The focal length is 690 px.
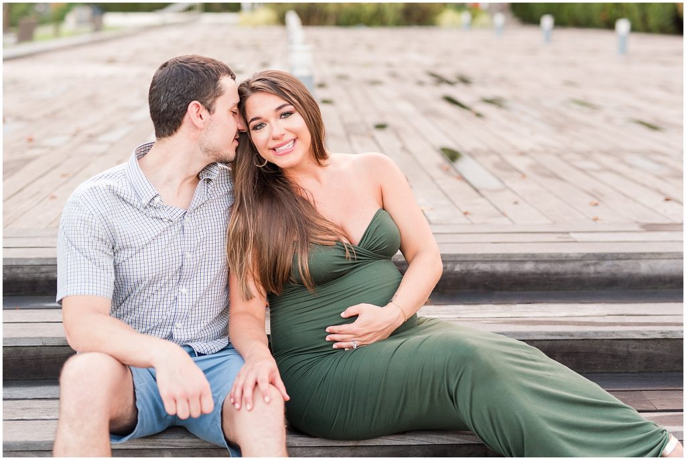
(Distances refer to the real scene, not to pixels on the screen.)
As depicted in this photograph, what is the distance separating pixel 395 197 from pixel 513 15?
30.0 meters

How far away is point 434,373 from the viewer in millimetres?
1962

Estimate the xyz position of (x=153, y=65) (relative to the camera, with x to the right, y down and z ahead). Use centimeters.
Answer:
(-306, -267, 1121)

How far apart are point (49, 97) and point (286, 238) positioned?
667cm

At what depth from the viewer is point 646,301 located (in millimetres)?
2986

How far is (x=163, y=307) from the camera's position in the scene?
6.92ft

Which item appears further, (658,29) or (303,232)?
(658,29)

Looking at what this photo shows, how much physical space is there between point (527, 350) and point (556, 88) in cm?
769

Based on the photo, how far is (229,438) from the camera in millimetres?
1968

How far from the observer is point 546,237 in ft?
10.7

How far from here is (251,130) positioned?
223 centimetres

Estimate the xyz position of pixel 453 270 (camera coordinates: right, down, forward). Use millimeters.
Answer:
(481, 176, 3025)

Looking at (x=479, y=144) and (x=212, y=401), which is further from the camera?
(x=479, y=144)

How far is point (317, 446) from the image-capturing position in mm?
2131

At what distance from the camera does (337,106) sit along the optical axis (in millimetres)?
7211

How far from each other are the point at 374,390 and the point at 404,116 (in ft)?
16.4

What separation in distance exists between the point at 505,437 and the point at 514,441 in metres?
0.03

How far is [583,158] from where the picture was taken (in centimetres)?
502

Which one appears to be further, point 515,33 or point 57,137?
point 515,33

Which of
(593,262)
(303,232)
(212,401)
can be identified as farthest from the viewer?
(593,262)

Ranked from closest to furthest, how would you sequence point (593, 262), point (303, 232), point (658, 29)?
point (303, 232) → point (593, 262) → point (658, 29)

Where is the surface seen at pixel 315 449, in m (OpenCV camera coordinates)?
(-0.09, 0.67, 2.12)

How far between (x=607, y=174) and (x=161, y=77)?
338cm
